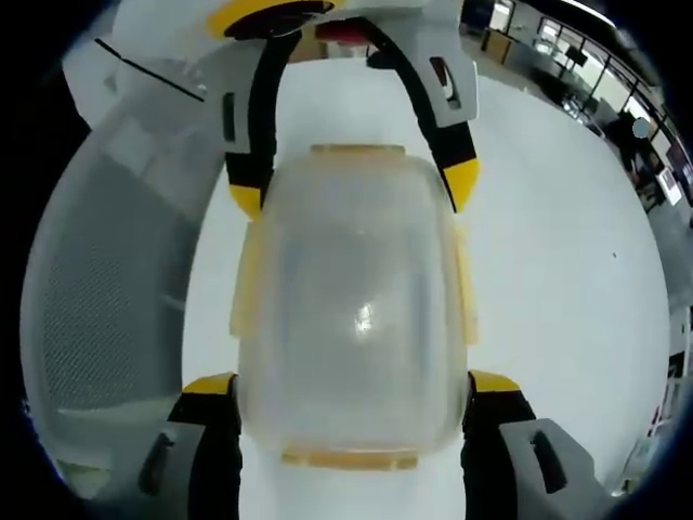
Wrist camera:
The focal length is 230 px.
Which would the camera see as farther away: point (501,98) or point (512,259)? Point (501,98)
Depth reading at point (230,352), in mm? 161mm
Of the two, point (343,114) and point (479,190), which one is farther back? Point (343,114)
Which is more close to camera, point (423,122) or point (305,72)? Point (423,122)
